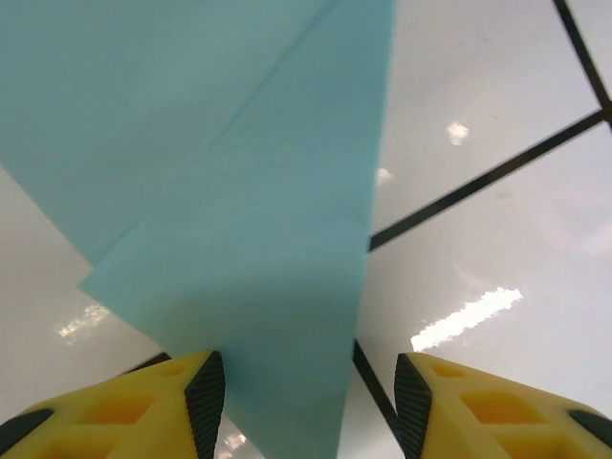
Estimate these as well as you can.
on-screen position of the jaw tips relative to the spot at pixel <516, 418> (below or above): above
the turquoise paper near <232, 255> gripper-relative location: left: 2.1 centimeters, up: 2.0 centimeters and forward: 2.2 centimeters
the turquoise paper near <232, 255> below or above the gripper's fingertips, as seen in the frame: above
